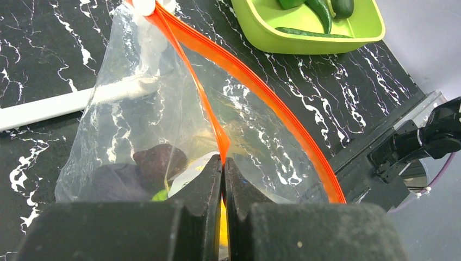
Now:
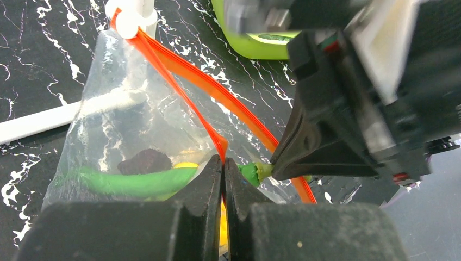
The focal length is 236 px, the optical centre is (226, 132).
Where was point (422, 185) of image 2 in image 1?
[432, 192]
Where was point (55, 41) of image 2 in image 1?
[67, 24]
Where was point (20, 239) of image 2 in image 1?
[27, 225]
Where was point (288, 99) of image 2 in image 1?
[301, 96]
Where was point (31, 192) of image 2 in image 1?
[39, 178]
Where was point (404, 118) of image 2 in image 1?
moved
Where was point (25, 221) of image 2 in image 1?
[33, 208]
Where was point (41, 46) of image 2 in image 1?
[52, 29]
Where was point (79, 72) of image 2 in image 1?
[90, 58]
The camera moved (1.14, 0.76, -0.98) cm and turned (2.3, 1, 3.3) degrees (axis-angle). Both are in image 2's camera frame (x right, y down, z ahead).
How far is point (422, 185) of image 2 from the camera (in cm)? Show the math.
Same point in image 1: (432, 192)
Lens distortion: small
Corrected for the turn = (432, 192) rotated by (-2.3, -1, -3.3) degrees = (430, 189)
Shift in x = 430 − 422 = 8 px, too small to triangulate
Depth ≈ 53.8 cm
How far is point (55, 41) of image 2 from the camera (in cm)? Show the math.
Same point in image 1: (67, 24)
Lens distortion: small
Corrected for the turn = (67, 24) rotated by (-2.3, -1, -3.3) degrees = (58, 43)
Shift in x = 58 − 55 = 3 px, too small to triangulate
Depth ≈ 37.7 cm
